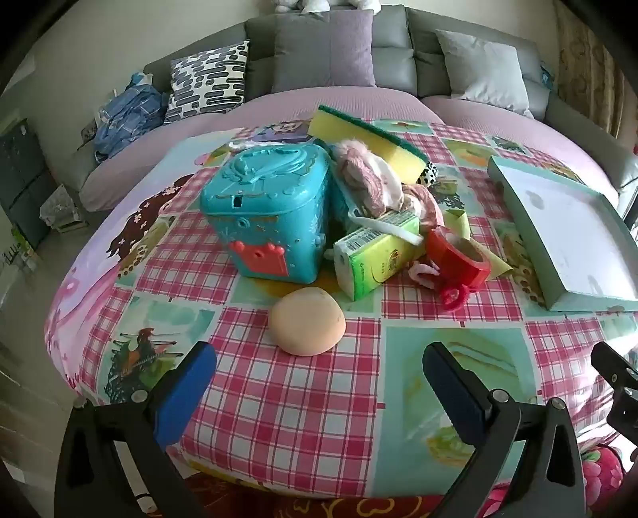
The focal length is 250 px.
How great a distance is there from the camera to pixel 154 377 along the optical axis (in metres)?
0.146

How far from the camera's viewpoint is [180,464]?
0.346ft

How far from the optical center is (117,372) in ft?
0.486

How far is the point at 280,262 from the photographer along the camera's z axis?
16.9 centimetres

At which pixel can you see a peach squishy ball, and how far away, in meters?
(306,321), 0.152 meters

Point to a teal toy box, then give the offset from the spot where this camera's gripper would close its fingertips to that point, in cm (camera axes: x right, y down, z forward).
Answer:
(269, 211), offset (-2.6, -6.9, -0.3)

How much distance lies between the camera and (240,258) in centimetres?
17.8

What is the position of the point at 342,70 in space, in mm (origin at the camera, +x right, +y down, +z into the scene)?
(91, -763, 678)

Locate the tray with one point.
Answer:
[566,297]

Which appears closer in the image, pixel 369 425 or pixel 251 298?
pixel 369 425

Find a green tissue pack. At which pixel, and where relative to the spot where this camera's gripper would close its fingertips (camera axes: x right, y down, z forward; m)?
(373,255), offset (0.035, -0.046, 0.020)

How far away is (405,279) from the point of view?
0.606 ft

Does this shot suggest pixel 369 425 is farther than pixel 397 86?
No

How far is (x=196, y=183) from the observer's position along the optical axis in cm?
33.1

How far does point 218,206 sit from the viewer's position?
13.5 centimetres

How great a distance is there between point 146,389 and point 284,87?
1.047m

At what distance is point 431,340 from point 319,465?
0.347 ft

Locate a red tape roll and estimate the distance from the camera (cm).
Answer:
(459, 257), 14.0 cm

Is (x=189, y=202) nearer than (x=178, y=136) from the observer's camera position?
Yes

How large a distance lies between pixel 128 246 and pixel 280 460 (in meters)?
0.315

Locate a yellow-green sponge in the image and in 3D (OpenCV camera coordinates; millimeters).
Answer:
(369,138), at (38, -100, 157)

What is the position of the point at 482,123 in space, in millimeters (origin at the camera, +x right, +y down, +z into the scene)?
(449, -413, 459)

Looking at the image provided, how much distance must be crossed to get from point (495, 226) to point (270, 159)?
0.755 ft
